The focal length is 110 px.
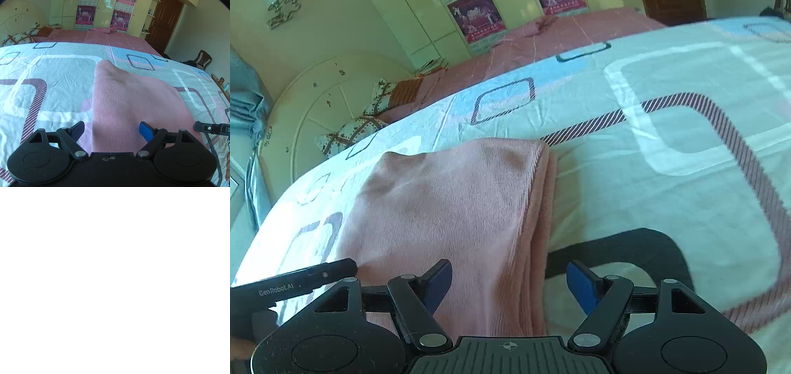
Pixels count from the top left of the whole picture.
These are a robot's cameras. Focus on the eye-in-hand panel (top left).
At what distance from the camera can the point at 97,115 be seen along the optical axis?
0.15 meters

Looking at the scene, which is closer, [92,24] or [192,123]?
[192,123]

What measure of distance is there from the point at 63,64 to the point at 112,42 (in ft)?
3.47

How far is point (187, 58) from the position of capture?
85.17 inches

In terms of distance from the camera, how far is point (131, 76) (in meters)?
0.26

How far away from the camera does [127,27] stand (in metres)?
1.99

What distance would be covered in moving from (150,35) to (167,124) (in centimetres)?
311.2

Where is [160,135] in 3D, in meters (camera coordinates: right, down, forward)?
(0.043, 0.034, 0.084)

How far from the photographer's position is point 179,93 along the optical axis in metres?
0.33

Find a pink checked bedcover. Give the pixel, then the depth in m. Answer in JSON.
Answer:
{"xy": [100, 37], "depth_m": 1.213}

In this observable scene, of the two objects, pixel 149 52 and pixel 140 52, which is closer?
pixel 140 52

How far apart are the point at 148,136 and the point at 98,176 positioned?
0.09 meters

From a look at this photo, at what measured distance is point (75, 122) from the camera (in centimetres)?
17.7

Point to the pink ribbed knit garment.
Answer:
(129, 103)

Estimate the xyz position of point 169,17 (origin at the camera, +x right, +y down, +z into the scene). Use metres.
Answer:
(1.643, -2.279, 2.081)

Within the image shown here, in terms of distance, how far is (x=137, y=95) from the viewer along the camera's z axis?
0.20 metres

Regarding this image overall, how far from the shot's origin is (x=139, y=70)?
1.156 feet

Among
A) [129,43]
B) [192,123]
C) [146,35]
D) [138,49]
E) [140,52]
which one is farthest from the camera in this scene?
[146,35]

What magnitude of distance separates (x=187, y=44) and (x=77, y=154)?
3.22 metres
